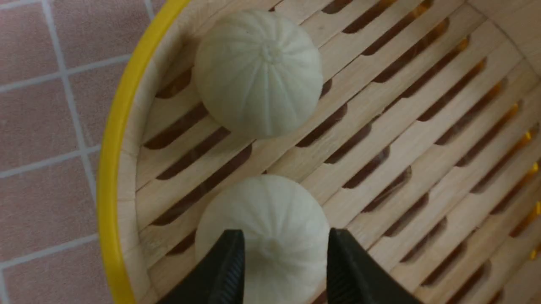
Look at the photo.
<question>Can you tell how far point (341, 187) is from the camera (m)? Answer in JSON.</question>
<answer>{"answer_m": 0.168}</answer>
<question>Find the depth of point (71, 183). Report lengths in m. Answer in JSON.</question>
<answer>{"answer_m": 0.177}</answer>
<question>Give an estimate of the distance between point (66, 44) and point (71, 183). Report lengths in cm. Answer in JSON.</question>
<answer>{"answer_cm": 6.6}</answer>
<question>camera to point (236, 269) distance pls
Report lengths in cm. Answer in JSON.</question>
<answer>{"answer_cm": 10.9}</answer>
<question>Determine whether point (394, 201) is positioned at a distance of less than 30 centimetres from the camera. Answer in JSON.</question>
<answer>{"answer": true}</answer>
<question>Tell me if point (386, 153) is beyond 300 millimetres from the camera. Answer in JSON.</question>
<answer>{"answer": false}</answer>
